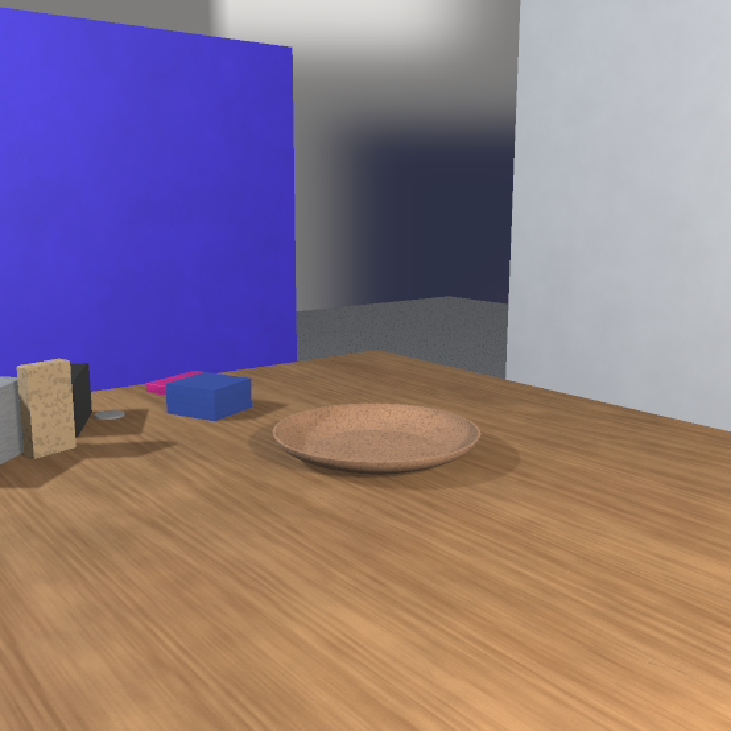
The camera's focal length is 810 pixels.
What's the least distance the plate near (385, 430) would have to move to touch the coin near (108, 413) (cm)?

Roughly 16 cm

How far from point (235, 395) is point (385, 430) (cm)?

Roughly 14 cm

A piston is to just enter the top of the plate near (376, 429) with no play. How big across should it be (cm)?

Roughly 15 cm

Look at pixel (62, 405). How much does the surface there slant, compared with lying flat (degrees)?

Roughly 90 degrees

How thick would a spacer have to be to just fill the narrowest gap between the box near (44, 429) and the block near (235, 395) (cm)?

Roughly 11 cm

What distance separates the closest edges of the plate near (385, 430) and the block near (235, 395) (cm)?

Roughly 8 cm

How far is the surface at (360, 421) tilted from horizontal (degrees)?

Roughly 26 degrees

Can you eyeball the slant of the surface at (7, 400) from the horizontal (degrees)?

Roughly 90 degrees

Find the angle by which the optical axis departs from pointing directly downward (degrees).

Roughly 78 degrees

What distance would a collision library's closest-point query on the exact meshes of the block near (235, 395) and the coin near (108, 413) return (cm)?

Roughly 4 cm

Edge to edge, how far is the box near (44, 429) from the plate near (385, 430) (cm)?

Roughly 15 cm

